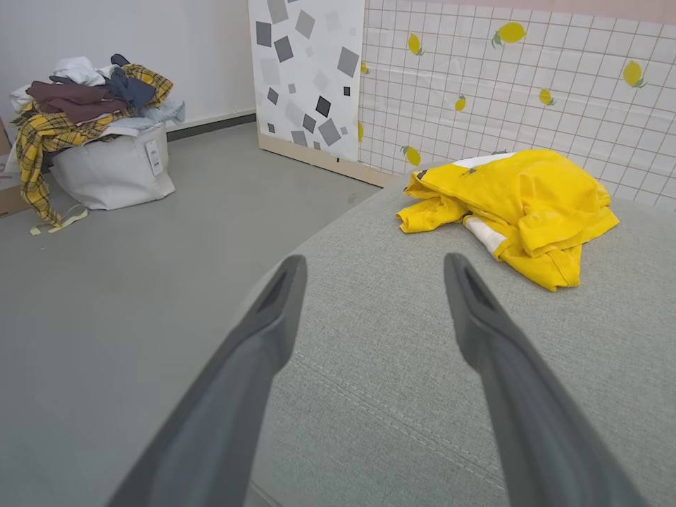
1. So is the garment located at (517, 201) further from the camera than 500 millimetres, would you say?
no
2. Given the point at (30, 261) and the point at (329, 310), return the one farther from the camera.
the point at (30, 261)
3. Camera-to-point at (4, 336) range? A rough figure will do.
744 millimetres
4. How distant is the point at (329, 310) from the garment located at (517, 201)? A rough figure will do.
213 millimetres
